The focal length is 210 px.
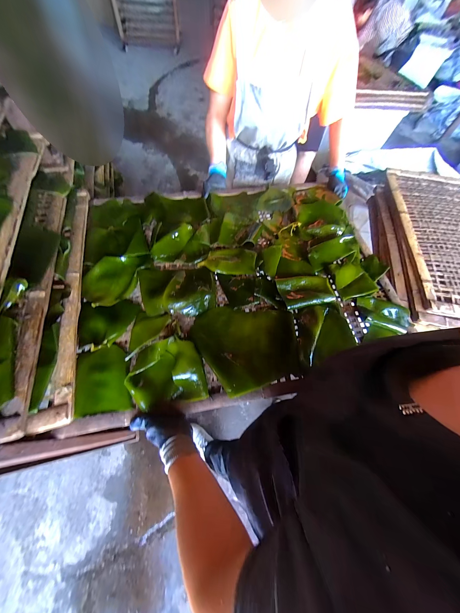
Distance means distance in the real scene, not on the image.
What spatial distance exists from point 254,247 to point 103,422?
0.659m

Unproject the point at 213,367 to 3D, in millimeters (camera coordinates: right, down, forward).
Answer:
(-42, 155, 547)

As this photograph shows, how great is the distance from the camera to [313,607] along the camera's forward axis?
0.331 feet

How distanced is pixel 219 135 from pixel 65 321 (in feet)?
2.996

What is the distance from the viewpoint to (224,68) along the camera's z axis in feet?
2.210

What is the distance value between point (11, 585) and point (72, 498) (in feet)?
1.089

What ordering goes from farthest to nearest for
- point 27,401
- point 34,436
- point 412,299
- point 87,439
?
point 412,299
point 87,439
point 34,436
point 27,401

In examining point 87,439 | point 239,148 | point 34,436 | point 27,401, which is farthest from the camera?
point 239,148

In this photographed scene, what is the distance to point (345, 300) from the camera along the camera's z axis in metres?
0.651

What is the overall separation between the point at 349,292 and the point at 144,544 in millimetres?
1421

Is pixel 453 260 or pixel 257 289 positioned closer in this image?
pixel 257 289

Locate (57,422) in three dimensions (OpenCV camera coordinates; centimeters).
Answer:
(-35.4, 23.8, 44.0)

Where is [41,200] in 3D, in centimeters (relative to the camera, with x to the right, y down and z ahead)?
(-56.8, -31.8, 64.6)

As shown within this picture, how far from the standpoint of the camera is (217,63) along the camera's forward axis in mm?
666

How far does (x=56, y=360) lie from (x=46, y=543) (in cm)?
118.6

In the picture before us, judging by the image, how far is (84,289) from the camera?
2.153 ft

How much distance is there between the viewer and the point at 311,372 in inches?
21.67

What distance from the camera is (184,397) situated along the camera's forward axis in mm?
522

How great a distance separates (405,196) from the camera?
100.5cm

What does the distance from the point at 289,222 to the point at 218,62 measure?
529 mm

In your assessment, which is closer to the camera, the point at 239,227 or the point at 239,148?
the point at 239,227

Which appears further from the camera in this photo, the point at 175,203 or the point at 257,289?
the point at 175,203

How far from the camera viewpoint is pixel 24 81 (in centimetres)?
99.8
